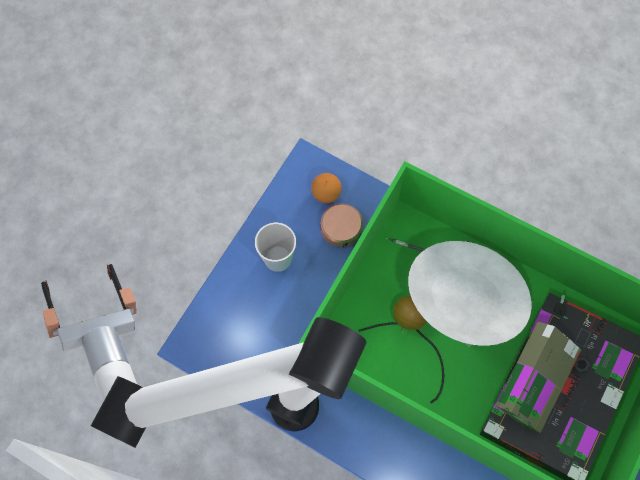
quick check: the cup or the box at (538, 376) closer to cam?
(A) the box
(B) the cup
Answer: A
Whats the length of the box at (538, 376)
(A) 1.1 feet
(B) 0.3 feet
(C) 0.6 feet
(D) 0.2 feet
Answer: C
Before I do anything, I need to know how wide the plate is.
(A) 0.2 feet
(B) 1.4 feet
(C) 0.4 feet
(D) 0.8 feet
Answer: D
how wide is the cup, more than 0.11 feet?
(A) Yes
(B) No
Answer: A
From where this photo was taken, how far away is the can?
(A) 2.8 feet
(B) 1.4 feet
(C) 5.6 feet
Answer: C
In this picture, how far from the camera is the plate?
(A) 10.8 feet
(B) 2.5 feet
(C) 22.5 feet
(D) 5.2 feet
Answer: D
